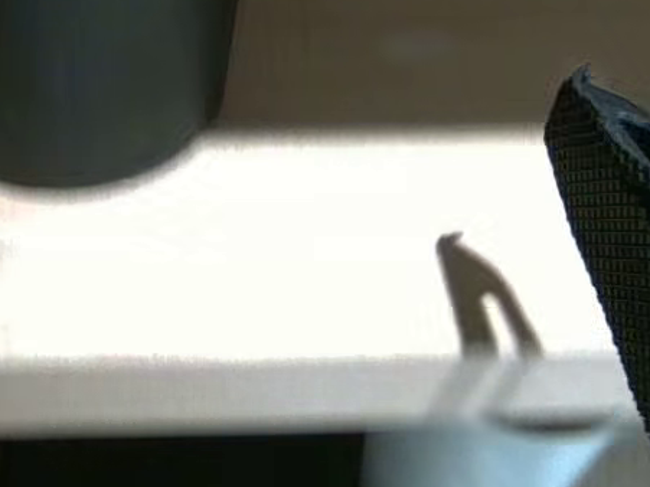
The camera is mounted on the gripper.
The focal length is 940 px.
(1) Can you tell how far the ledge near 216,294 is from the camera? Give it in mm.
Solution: Maybe 159 mm.
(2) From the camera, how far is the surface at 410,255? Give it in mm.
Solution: Its depth is about 172 mm.
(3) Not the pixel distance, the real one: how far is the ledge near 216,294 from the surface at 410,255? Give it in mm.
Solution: It's about 36 mm.
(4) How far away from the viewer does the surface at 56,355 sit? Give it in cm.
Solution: About 14.6 cm from the camera.
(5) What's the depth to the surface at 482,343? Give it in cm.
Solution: The camera is 16.0 cm from the surface at 482,343.
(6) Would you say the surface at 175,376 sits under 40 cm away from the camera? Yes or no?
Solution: yes
